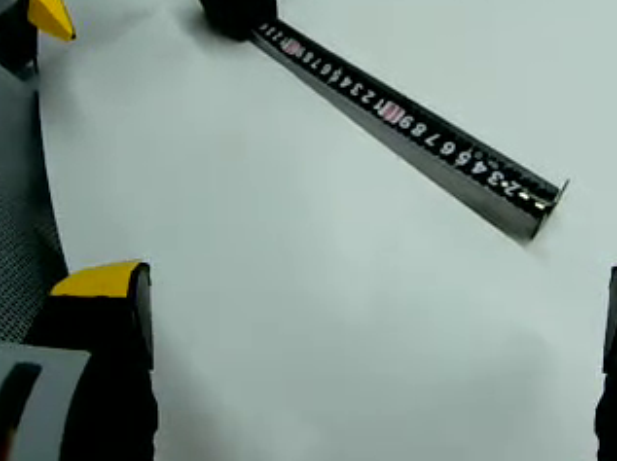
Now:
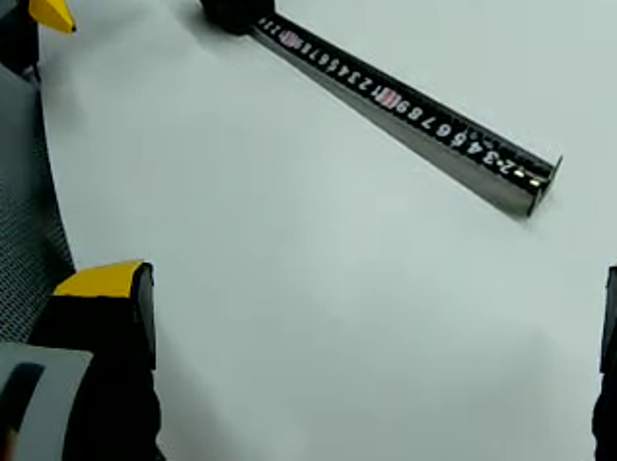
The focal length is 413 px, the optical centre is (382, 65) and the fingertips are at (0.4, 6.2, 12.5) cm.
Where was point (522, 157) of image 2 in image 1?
[527, 178]
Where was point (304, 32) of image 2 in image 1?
[306, 39]
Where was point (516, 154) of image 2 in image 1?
[522, 176]
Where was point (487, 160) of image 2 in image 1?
[492, 181]
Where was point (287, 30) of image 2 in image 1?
[289, 37]
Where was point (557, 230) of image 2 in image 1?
[562, 251]
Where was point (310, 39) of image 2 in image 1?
[312, 48]
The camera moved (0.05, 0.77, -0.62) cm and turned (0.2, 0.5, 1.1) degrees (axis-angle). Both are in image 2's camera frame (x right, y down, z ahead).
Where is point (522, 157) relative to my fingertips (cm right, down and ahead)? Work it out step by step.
In image 1: (527, 178)
Lens distortion: too large to triangulate
Depth by eye ≈ 18.7 cm
Right of the camera ≈ 6.7 cm
Down from the camera ≈ 4.4 cm
Offset = (right, down, depth) − fingertips = (6.7, 4.4, 18.7) − (0.4, 6.2, 12.5) = (6.3, -1.8, 6.2) cm
If I closed now, would that point be between the fingertips? no
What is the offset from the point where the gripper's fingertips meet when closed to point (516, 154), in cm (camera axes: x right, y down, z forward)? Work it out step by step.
In image 1: (522, 176)
Lens distortion: small
Corrected for the turn = (522, 176) rotated by (-0.2, -0.5, -1.1) degrees = (520, 175)
Parallax in y = 175 − 154 = 21 px
Pixels from centre = 175 − 65 = 110 px
Depth = (focal length × move down − pixels from centre × move ahead) / parallax = (413 × 0.77 − 110 × (-0.62)) / 21 = (318.01 − (-68.2)) / 21 = 386.21 / 21 = 18.4 cm
Right of the camera ≈ 6.3 cm
Down from the camera ≈ 4.2 cm
Offset = (right, down, depth) − fingertips = (6.3, 4.2, 18.4) − (0.4, 6.2, 12.5) = (5.9, -2.0, 5.9) cm
If I closed now, would that point be between the fingertips? no
